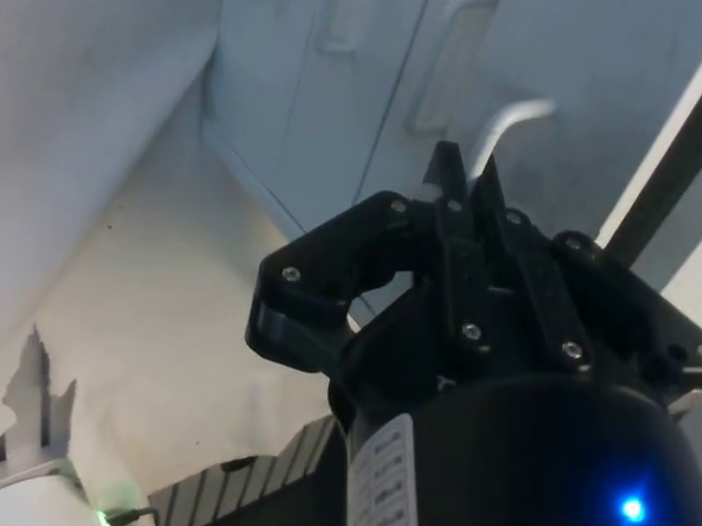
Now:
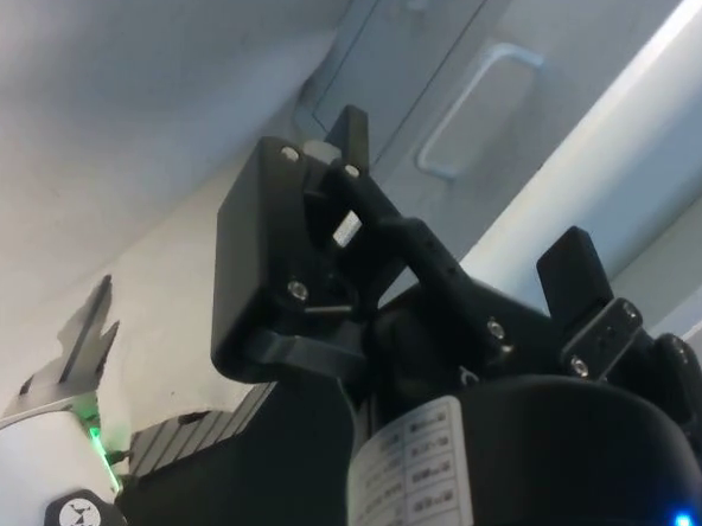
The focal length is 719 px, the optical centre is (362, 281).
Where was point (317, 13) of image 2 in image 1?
[178, 11]
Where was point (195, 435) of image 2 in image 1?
[251, 481]
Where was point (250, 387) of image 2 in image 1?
[296, 428]
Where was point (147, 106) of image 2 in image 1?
out of view
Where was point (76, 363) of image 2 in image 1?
[52, 425]
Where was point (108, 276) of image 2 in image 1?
[33, 335]
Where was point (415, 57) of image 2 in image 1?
[284, 41]
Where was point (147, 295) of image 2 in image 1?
[104, 349]
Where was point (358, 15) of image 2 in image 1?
[231, 5]
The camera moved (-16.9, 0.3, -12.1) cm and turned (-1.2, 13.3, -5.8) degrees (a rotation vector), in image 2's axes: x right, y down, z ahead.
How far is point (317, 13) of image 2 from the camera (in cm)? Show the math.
Match in image 1: (178, 11)
Lens distortion: small
Without the rotation = (178, 11) rotated by (1.2, -13.3, 5.8) degrees = (16, -59)
Disparity in x = 16 - 317 = -301 px
Pixels from centre = 16 - 362 = -346 px
Depth = (focal length · move right - pixels from centre · move ahead) / disparity = (719 · (-16.9) - (-346) · (-12.1)) / (-301) = (-12151.1 - 4186.6) / (-301) = -16337.7 / (-301) = 54.3 cm
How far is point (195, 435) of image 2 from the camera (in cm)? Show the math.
Match in image 1: (251, 481)
Lens distortion: small
Without the rotation = (251, 481) rotated by (1.2, -13.3, 5.8) degrees = (51, 456)
Disparity in x = 51 - 195 = -144 px
Pixels from centre = 51 - 362 = -311 px
Depth = (focal length · move right - pixels from centre · move ahead) / disparity = (719 · (-16.9) - (-311) · (-12.1)) / (-144) = (-12151.1 - 3763.1) / (-144) = -15914.2 / (-144) = 110.5 cm
